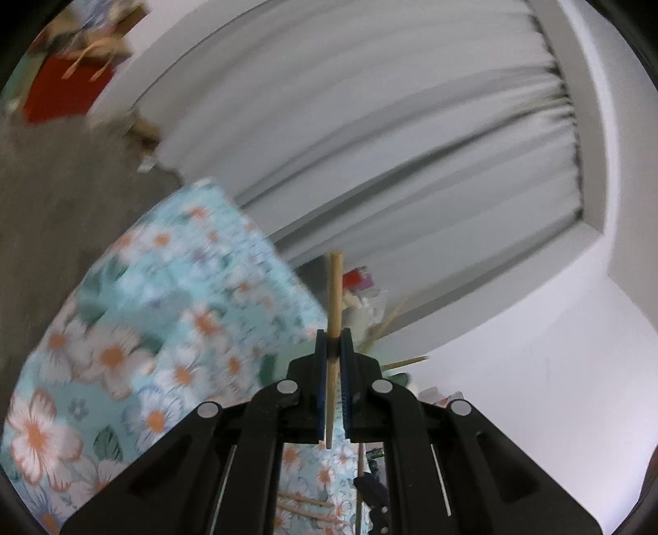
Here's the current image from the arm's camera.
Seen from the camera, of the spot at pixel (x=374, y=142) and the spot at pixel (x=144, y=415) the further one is the spot at pixel (x=374, y=142).
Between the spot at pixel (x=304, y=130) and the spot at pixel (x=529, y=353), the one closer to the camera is the spot at pixel (x=304, y=130).
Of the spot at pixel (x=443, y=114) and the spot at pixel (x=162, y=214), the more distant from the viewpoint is the spot at pixel (x=443, y=114).
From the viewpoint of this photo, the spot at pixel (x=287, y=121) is 933 mm away.
